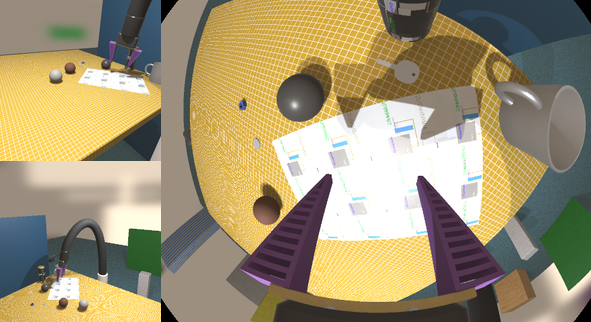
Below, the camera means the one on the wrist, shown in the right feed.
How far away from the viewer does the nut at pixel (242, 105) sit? Approximately 19.6 cm.
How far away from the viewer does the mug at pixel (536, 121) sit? Approximately 8.5 cm.
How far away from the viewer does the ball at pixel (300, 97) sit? Approximately 13.4 cm.
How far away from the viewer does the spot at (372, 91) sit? Approximately 17.0 cm.
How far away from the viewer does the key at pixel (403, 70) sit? Approximately 15.3 cm.
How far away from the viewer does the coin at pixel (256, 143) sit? Approximately 22.4 cm.
